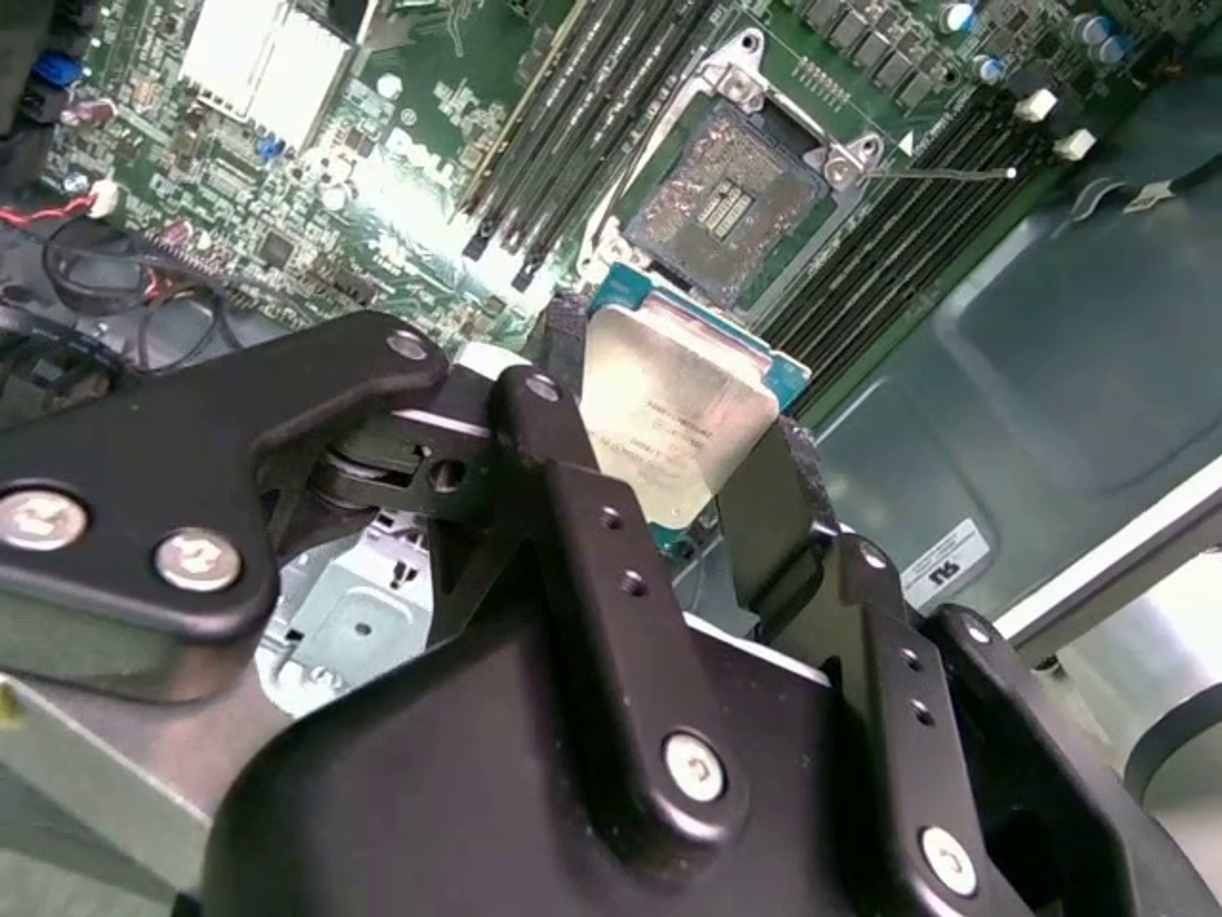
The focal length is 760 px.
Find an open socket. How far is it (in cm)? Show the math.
Location: (747, 180)
Opposite edges: (649, 135), (803, 266)
Apparent size = sqrt((803 - 649)^2 + (266 - 135)^2) = 202 px
Actual size ≈ 7.5 cm
Depth = focal length * actual size / apparent size = 760 * 7.5 / 202 = 28.2 cm
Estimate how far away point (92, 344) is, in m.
0.25
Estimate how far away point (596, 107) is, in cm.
26.0
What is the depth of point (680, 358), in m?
0.14
